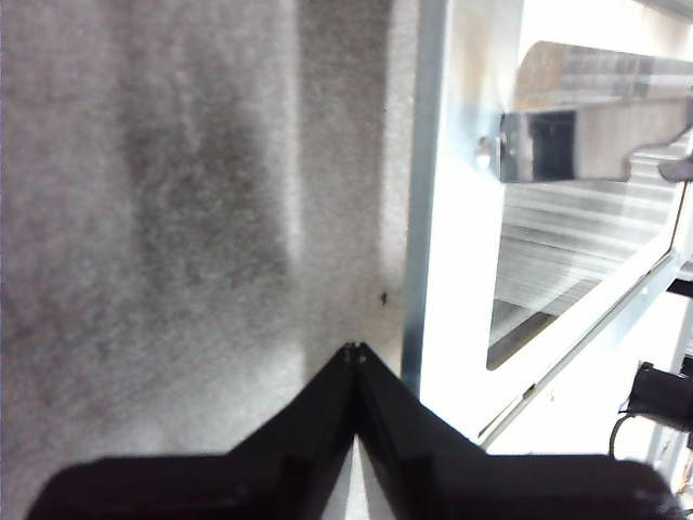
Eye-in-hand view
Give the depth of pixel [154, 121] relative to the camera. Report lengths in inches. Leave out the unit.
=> 3.8
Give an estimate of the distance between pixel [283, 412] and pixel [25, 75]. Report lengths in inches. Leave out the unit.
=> 2.8
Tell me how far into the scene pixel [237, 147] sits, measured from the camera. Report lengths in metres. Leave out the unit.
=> 0.112
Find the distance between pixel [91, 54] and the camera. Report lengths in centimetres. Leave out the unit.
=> 8.6
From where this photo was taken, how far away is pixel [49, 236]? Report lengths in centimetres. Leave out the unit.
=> 8.9
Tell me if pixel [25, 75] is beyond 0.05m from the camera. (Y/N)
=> Y
